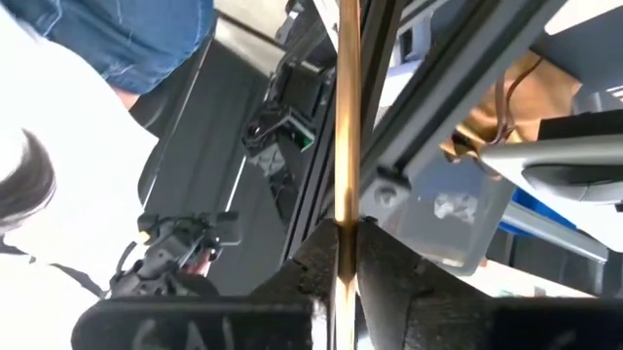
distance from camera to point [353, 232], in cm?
9.7 cm

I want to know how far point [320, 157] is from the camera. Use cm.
18.1 cm

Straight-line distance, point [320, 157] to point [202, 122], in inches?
102.9 in

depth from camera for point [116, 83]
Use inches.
24.2 in

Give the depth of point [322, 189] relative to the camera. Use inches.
6.8 in

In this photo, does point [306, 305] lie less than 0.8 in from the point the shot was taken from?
No

